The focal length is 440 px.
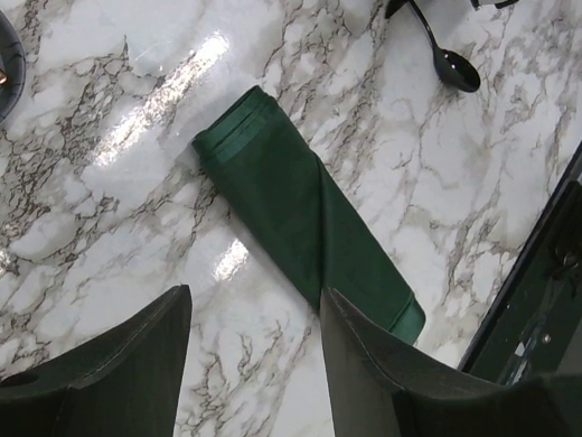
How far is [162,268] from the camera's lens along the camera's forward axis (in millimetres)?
299

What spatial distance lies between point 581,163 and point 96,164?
582mm

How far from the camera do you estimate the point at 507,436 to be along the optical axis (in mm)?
37

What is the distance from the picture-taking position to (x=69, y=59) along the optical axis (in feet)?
0.906

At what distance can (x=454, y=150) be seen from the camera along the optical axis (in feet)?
1.500

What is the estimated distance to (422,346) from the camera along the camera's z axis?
0.423 metres

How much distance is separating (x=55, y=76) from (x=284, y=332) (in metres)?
0.241

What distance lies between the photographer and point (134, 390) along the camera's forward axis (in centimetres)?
8.8

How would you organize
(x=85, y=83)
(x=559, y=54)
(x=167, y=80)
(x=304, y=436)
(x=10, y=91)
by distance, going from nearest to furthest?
(x=10, y=91) → (x=85, y=83) → (x=167, y=80) → (x=304, y=436) → (x=559, y=54)

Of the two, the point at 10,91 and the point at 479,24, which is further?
the point at 479,24

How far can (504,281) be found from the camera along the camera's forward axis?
491mm

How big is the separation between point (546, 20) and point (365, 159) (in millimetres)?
340

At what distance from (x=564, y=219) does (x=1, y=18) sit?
0.593 m

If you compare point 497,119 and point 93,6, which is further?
point 497,119

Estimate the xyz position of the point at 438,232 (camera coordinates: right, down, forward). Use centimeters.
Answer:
(14.5, 1.4, 43.9)

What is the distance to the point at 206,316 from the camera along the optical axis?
313 millimetres

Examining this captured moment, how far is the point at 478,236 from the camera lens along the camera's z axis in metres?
0.471

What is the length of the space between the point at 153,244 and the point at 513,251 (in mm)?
400

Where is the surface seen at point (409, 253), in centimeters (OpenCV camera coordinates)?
(11.1, 3.4, 41.9)

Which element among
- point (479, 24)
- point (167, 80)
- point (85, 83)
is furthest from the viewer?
point (479, 24)

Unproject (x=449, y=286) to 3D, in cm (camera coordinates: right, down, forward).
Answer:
(15.9, 6.9, 44.5)

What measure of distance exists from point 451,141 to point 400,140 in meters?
0.071

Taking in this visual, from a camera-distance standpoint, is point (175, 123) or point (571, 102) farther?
point (571, 102)
